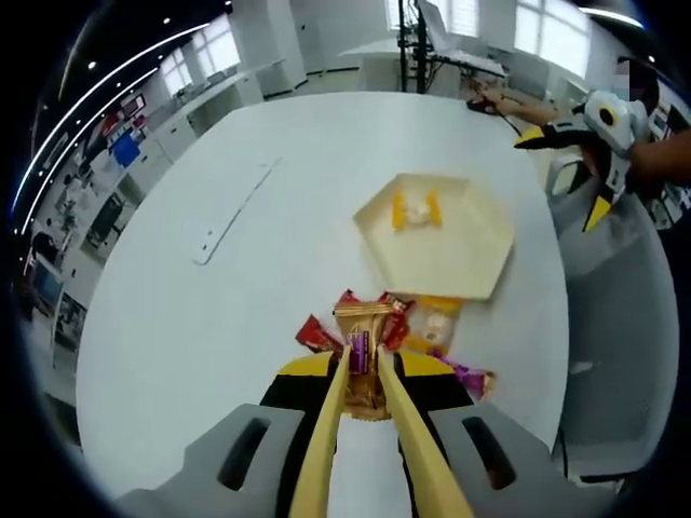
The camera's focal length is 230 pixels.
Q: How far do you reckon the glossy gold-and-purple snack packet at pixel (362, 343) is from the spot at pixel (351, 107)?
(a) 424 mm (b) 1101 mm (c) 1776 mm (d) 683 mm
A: (d)
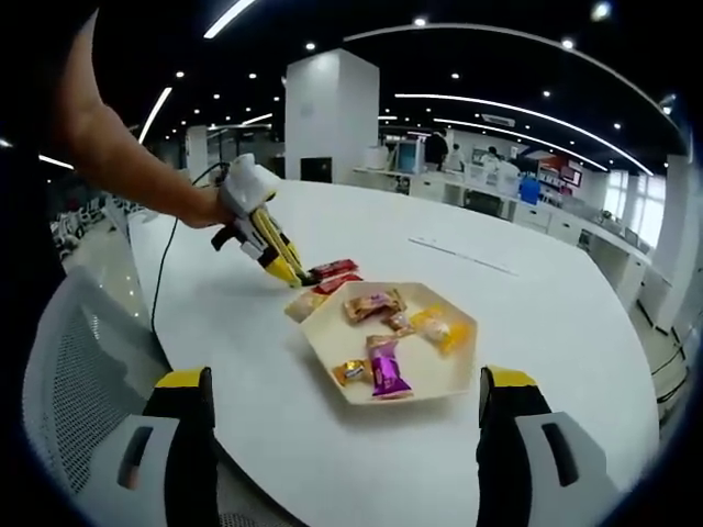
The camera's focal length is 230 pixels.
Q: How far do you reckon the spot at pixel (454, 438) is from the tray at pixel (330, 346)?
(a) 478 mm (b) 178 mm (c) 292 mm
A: (b)
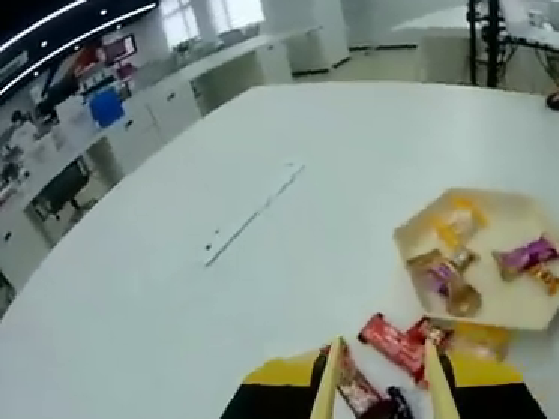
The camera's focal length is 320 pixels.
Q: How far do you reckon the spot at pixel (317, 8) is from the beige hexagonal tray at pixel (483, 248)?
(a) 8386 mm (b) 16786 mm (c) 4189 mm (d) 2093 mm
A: (c)
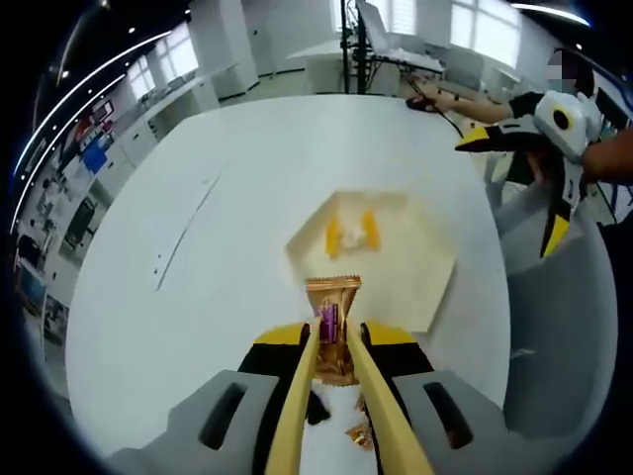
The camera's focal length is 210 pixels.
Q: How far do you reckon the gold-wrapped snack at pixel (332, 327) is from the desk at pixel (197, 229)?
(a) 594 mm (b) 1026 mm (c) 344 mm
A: (c)
